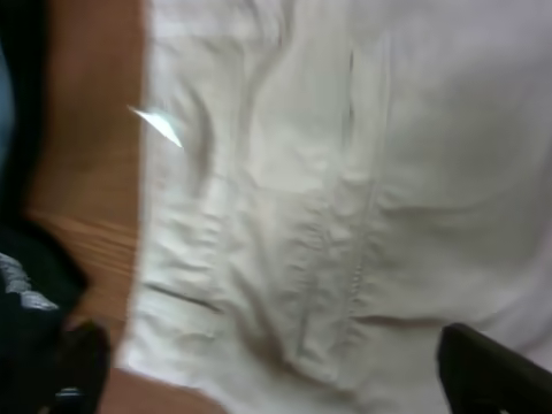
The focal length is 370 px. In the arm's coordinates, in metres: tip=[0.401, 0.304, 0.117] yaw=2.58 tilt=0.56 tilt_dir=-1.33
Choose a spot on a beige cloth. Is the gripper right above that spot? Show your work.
Beige cloth: pixel (395, 193)
Going straight down, the gripper lands at: (362, 259)
Error right in the image ≈ 0.016 m
Error up in the image ≈ 0.036 m
Image right, in the arm's axes = (cos(yaw), sin(yaw)) = (cos(2.58), sin(2.58)) = (-0.846, 0.533)
Image up, in the arm's axes = (-sin(yaw), cos(yaw)) = (-0.533, -0.846)
Move = error right * image right + error up * image up = 0.016 * (-0.846, 0.533) + 0.036 * (-0.533, -0.846) = (-0.033, -0.022) m
Target = tip + move = (0.401, 0.304) + (-0.033, -0.022) = (0.368, 0.282) m
Length of the move = sqrt((-0.033)^2 + (-0.022)^2) = 0.040 m
Lined up (within 0.02 m)? 0.040 >= 0.02, so no
